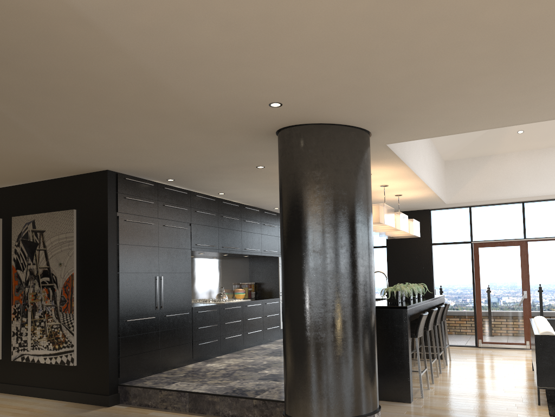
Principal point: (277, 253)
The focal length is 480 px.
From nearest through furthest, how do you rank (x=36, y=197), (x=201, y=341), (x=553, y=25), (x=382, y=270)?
(x=553, y=25) < (x=36, y=197) < (x=201, y=341) < (x=382, y=270)

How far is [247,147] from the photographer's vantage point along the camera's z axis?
15.8 feet

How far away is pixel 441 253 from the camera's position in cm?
961

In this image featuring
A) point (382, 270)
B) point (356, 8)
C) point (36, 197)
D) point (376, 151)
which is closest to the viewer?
point (356, 8)

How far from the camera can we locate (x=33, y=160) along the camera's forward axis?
5141 millimetres

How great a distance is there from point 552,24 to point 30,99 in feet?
11.0

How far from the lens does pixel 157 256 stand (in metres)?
6.30

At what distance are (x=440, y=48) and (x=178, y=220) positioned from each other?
4.61 m

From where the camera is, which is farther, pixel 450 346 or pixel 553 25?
pixel 450 346

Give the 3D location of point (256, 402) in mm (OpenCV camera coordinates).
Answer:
(-214, 1478, 4780)

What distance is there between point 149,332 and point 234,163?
2.41m

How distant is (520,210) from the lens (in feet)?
29.5

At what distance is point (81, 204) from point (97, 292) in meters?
1.09

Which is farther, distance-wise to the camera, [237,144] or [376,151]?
[376,151]

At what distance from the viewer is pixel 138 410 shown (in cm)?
529

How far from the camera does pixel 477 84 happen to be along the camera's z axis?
3361mm

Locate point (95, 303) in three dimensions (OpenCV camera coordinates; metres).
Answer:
(-2.14, 0.57, 5.62)

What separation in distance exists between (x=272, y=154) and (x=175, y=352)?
3.09 meters

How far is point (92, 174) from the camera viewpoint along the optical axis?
225 inches

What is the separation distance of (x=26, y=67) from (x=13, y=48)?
0.80ft

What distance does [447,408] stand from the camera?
507cm

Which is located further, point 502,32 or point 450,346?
point 450,346

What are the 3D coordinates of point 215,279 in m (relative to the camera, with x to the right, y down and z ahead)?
(-1.12, 0.46, 8.72)
